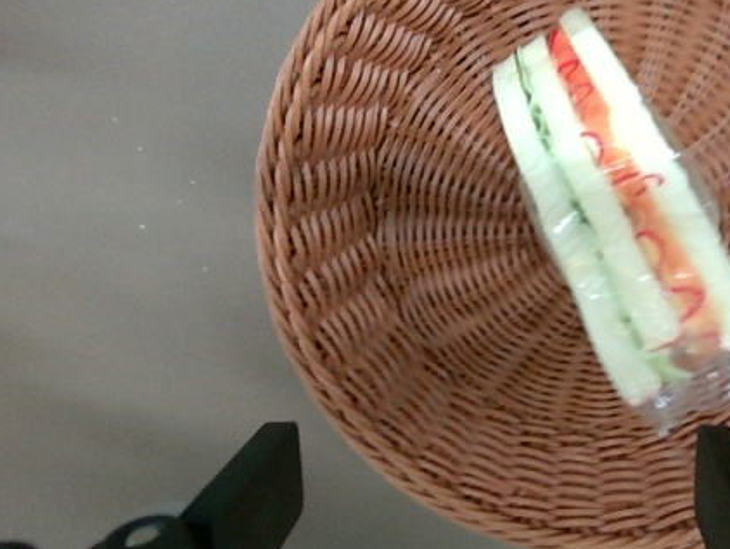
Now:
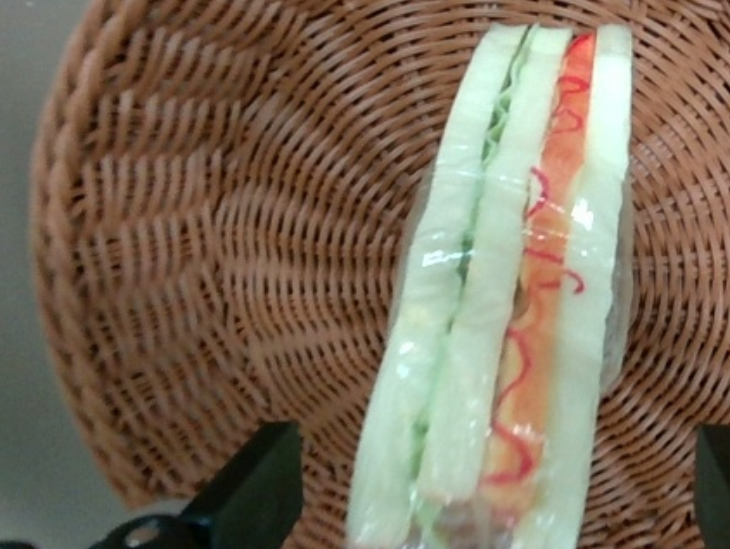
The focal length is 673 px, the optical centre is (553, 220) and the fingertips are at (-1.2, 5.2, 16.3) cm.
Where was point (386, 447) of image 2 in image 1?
[614, 341]
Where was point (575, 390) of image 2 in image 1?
[696, 235]
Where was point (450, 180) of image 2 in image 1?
[538, 176]
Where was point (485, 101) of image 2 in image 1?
[523, 117]
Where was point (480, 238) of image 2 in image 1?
[580, 194]
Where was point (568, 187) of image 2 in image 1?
[610, 127]
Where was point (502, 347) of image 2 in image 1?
[639, 243]
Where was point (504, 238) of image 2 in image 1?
[594, 184]
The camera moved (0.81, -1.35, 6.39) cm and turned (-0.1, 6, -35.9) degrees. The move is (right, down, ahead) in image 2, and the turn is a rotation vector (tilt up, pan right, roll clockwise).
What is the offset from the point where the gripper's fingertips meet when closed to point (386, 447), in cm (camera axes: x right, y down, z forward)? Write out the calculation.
In image 1: (614, 341)
Lens distortion: small
Without the rotation = (614, 341) rotated by (0.1, -6, 35.9) degrees = (466, 331)
Shift in y = 331 - 447 = -116 px
Pixels from centre = 331 - 220 = 111 px
Depth = (focal length · move down - pixels from centre · move ahead) / shift = (673 · (-1.35) - 111 · 6.39) / (-116) = (-908.55 - 709.29) / (-116) = -1617.84 / (-116) = 13.9 cm
Right of the camera = (x - centre x) · depth / focal length = (386 - 553) · 13.9 / 673 = -3.4 cm
Down from the camera = (y - centre y) · depth / focal length = (447 - 220) · 13.9 / 673 = 4.7 cm
From the fingertips = (right, down, depth) - fingertips = (-3.4, 4.7, 13.9) - (-1.2, 5.2, 16.3) = (-2.2, -0.5, -2.4) cm
Between the fingers? maybe
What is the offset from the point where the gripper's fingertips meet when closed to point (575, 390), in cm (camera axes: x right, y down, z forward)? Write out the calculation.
In image 1: (696, 235)
Lens distortion: small
Without the rotation = (696, 235) rotated by (0.1, -6, 35.9) degrees = (593, 292)
Shift in y = 292 - 390 = -98 px
Pixels from centre = 292 - 220 = 72 px
Depth = (focal length · move down - pixels from centre · move ahead) / shift = (673 · (-1.35) - 72 · 6.39) / (-98) = (-908.55 - 460.08) / (-98) = -1368.63 / (-98) = 14.0 cm
Right of the camera = (x - centre x) · depth / focal length = (575 - 553) · 14.0 / 673 = 0.5 cm
Down from the camera = (y - centre y) · depth / focal length = (390 - 220) · 14.0 / 673 = 3.5 cm
From the fingertips = (right, down, depth) - fingertips = (0.5, 3.5, 14.0) - (-1.2, 5.2, 16.3) = (1.7, -1.7, -2.3) cm
Between the fingers? no
